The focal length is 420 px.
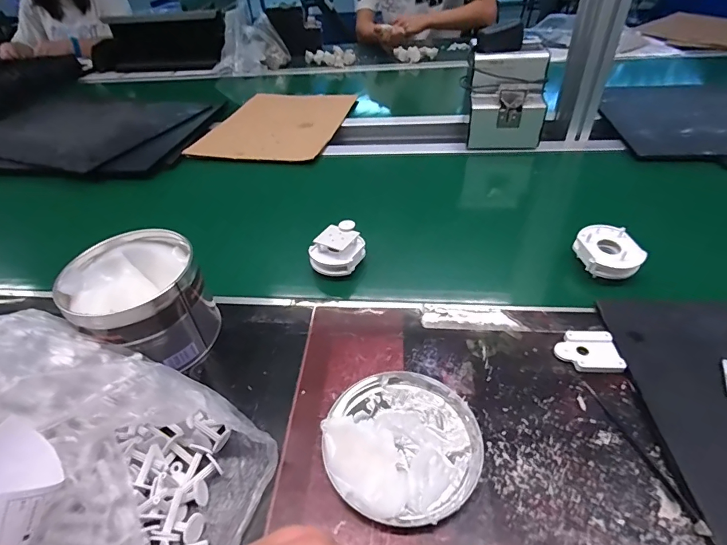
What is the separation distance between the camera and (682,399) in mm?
377

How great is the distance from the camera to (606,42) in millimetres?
693

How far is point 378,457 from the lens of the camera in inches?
13.02

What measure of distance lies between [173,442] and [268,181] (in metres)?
0.587

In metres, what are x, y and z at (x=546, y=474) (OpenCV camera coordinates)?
(0.143, 0.159, 0.335)

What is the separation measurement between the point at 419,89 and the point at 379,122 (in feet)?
2.897

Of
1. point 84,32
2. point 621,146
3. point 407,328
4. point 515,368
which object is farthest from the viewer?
point 84,32

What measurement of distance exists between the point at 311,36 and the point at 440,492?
1.518 metres

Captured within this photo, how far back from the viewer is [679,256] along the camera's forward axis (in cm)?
72.4

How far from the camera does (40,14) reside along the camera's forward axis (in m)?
1.597

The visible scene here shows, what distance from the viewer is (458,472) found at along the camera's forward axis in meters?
0.339

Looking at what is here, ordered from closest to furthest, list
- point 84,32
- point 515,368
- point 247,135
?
point 515,368, point 247,135, point 84,32

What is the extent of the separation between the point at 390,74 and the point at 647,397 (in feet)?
4.056

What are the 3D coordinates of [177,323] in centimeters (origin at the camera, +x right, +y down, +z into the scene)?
(-18.0, 4.9, 39.7)

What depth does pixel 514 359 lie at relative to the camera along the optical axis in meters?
0.419

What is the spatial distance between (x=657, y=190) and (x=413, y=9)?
3.999 ft

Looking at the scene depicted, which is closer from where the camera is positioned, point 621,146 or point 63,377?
point 63,377

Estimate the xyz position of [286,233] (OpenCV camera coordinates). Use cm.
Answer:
(-16.8, -8.4, 90.1)

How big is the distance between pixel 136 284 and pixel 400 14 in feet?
5.076

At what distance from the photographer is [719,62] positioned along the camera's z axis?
3.654ft

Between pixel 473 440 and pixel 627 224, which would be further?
pixel 627 224

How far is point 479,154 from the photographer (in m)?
0.782

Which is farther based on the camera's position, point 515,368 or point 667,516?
point 515,368
